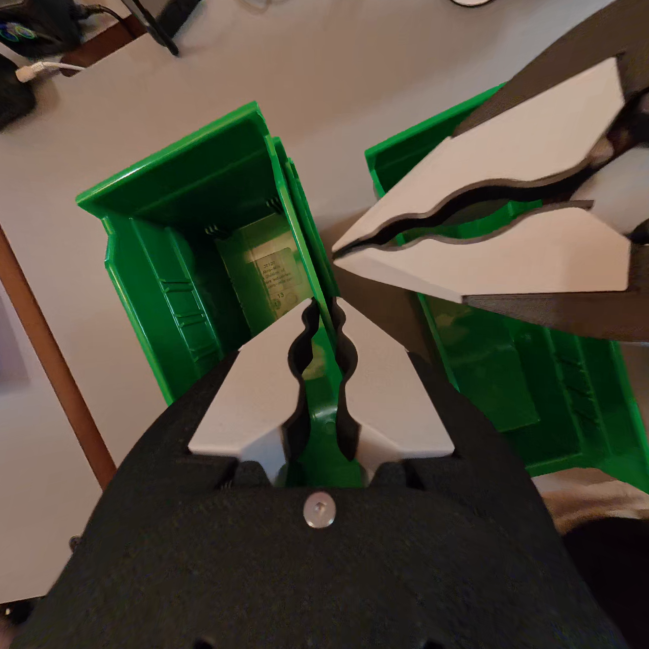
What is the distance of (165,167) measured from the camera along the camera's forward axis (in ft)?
0.471

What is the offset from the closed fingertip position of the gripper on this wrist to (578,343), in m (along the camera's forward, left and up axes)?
(0.040, -0.180, -0.028)

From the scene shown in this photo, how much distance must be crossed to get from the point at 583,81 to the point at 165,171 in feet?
0.567

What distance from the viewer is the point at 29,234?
1.042 ft

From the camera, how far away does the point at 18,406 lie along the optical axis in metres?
0.351

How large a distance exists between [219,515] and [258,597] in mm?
14

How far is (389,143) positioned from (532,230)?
12.0cm

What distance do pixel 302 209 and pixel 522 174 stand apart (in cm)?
9.8

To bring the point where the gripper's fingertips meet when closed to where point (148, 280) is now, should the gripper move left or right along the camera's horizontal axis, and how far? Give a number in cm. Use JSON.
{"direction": "left", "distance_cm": 10.7}

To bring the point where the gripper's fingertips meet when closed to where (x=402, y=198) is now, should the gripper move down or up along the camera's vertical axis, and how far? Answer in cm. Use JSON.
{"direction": "up", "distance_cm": 3.4}

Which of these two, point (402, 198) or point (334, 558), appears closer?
point (334, 558)

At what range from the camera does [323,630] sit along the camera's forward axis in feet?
0.124

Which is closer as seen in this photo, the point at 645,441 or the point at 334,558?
the point at 334,558

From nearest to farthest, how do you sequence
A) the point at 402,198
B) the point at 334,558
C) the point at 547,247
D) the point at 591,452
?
the point at 334,558, the point at 547,247, the point at 402,198, the point at 591,452

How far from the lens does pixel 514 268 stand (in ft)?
0.286

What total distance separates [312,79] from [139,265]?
0.238 metres

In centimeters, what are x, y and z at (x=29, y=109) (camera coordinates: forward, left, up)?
(29.1, 31.4, 23.0)

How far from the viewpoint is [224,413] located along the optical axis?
7.2 cm

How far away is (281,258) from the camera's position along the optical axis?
245 millimetres

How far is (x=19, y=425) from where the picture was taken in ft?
1.168

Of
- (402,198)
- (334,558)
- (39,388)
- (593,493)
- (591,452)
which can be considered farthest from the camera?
(593,493)

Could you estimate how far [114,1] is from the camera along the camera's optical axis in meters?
0.266

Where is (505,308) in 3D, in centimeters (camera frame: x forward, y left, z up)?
(9.0, -6.0, 0.5)

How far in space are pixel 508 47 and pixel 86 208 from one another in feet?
1.141

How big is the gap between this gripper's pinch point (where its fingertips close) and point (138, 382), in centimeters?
30.1

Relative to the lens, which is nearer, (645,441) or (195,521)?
(195,521)

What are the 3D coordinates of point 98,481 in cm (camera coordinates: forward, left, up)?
(35.5, 29.5, -20.5)
